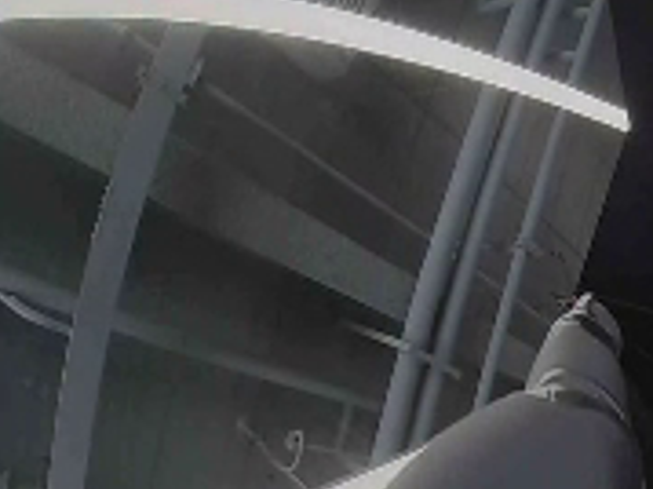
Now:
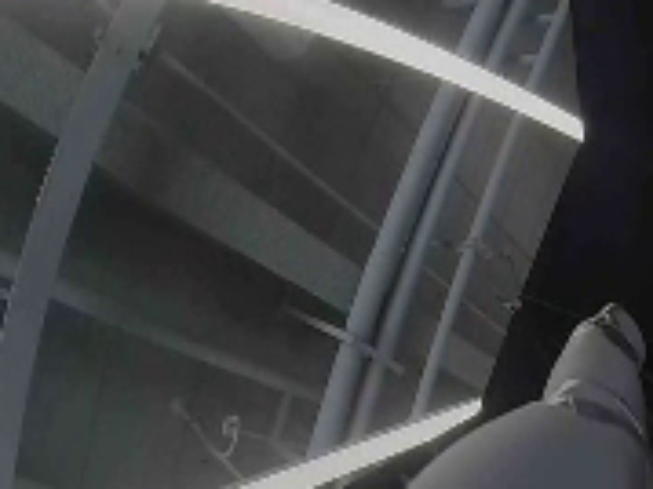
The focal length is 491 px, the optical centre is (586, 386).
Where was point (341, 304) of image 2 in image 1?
[397, 314]
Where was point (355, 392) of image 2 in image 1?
[415, 399]
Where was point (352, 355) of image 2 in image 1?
[410, 364]
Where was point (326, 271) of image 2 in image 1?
[381, 283]
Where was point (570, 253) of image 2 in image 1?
[625, 245]
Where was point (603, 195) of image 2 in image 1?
out of view
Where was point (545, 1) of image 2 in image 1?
out of view
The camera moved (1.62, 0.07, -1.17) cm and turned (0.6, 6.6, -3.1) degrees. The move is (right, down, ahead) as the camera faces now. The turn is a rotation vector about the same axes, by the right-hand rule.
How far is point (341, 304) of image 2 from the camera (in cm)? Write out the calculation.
Match in image 1: (397, 314)
Lens distortion: too large to triangulate
Estimated depth ≈ 232.7 cm
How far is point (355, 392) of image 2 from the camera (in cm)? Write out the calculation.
Match in image 1: (415, 399)
Lens distortion: too large to triangulate
Estimated depth ≈ 233.1 cm
